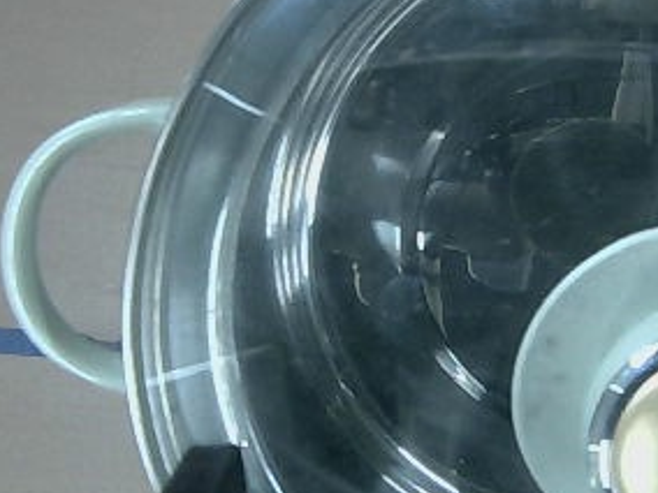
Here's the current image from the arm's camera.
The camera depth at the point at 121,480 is 42 centimetres.
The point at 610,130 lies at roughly 32 centimetres from the camera.
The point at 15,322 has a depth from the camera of 41 centimetres.
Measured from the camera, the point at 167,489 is 13 centimetres away.
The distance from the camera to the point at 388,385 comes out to 33 centimetres.
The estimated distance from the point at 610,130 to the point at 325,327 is 10 centimetres.
